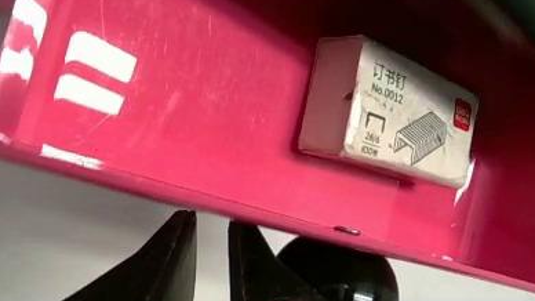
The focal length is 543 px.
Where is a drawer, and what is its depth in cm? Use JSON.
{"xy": [201, 35], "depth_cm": 13.7}
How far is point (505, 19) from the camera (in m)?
0.106
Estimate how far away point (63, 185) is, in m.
0.240
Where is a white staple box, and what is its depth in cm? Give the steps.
Location: (392, 109)
Endpoints: (378, 169), (408, 60)
Size in pixels = sqrt((408 - 378)**2 + (169 - 60)**2) = 113 px
Physical size ~ 3.2 cm
Distance from the camera = focal length * physical size / size in pixels = 543 * 3.2 / 113 = 15.4 cm
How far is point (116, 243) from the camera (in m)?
0.257
